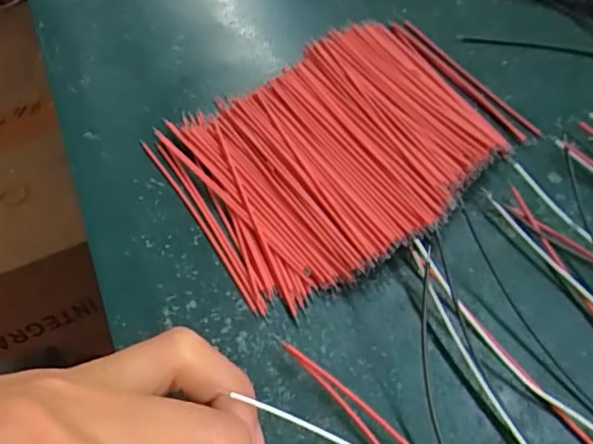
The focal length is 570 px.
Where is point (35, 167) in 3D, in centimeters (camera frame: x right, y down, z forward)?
(-31.8, -6.7, 69.2)

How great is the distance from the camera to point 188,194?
19.8 cm

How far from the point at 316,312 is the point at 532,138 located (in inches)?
3.97

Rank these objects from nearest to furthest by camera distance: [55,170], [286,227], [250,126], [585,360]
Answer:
[585,360] < [286,227] < [250,126] < [55,170]

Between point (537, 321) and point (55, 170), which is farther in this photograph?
point (55, 170)

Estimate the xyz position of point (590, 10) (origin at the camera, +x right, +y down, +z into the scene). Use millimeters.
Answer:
(118, -85, 233)

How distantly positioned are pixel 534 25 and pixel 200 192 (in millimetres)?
152

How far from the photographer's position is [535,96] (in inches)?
8.40

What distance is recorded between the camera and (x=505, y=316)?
0.544ft

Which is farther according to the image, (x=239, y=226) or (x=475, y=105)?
(x=475, y=105)

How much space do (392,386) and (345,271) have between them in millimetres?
35

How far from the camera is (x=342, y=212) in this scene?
180 mm

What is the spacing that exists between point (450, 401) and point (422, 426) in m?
0.010

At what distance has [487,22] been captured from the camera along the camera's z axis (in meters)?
0.237

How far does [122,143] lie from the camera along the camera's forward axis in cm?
21.6

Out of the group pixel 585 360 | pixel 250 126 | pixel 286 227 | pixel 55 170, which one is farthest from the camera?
pixel 55 170

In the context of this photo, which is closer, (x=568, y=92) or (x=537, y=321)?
(x=537, y=321)

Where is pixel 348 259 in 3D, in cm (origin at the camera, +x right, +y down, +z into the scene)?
(1.6, 1.1, 17.1)

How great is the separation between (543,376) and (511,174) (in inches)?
2.70

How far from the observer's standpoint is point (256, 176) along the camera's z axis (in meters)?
0.197

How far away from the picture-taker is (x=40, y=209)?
2.369 ft

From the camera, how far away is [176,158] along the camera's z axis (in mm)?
206
